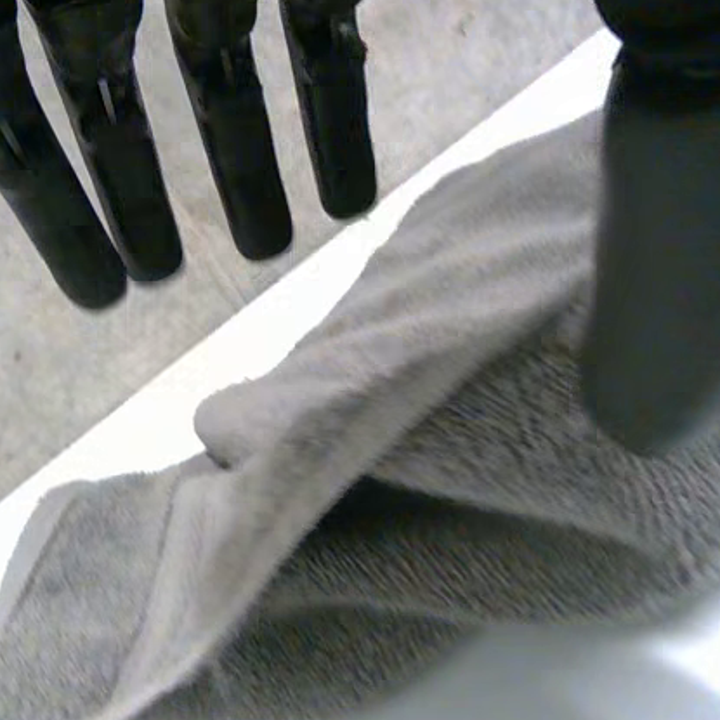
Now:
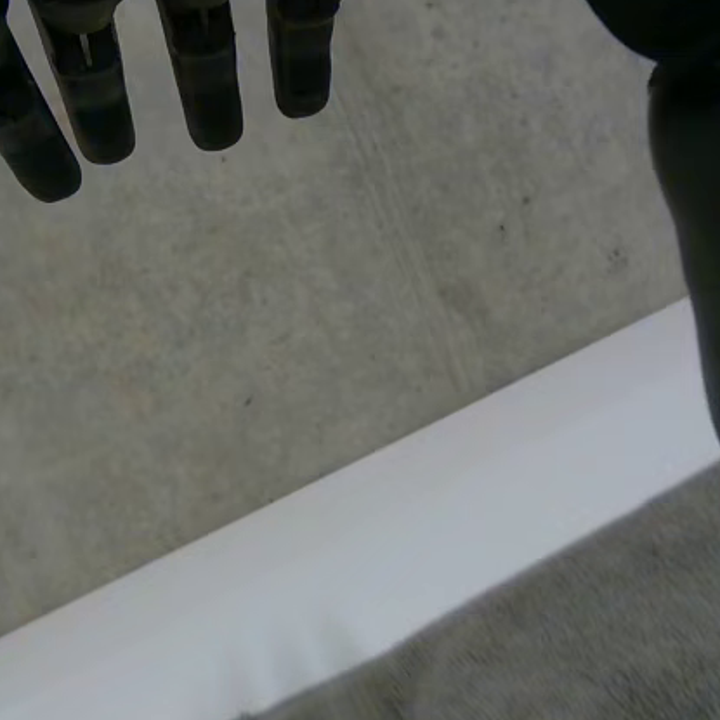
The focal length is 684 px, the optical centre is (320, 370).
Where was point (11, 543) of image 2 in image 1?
out of view
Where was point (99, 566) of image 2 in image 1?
out of view
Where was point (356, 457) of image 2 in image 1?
[143, 384]
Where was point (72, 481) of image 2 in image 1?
out of view
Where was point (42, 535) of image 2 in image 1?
out of view
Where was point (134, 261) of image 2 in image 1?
out of view
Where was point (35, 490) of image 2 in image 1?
out of view
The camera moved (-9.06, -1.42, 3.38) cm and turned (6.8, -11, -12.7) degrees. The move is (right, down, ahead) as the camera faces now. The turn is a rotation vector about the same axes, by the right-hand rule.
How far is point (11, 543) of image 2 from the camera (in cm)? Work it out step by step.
Match in image 1: out of view, so can't triangulate
Depth ≈ 62.0 cm
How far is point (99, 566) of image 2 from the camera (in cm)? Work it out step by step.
Match in image 1: out of view, so can't triangulate
Depth ≈ 63.7 cm
